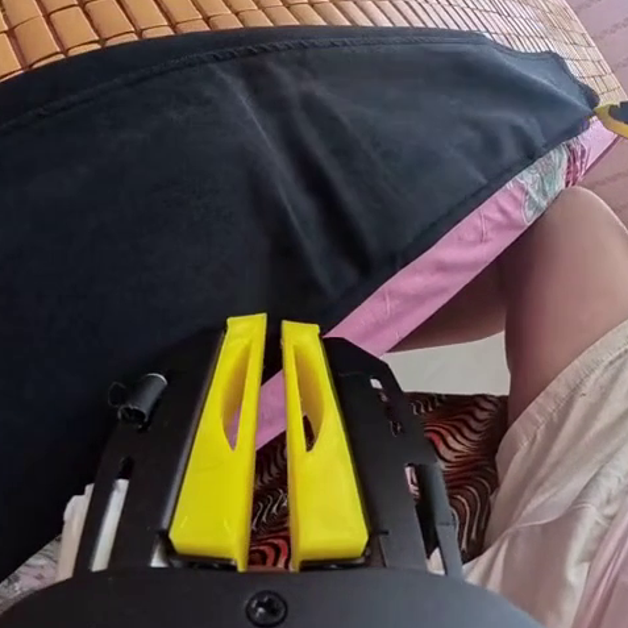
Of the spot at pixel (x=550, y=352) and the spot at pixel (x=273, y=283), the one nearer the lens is the spot at pixel (x=273, y=283).
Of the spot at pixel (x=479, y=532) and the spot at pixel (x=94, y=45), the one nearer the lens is the spot at pixel (x=94, y=45).
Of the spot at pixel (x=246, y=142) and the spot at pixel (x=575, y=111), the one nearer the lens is the spot at pixel (x=246, y=142).
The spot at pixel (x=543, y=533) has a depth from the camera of 17.4 centimeters.
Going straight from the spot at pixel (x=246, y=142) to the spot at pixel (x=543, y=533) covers 27.6 centimeters.
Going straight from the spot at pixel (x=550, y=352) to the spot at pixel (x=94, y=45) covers 41.7 centimeters.
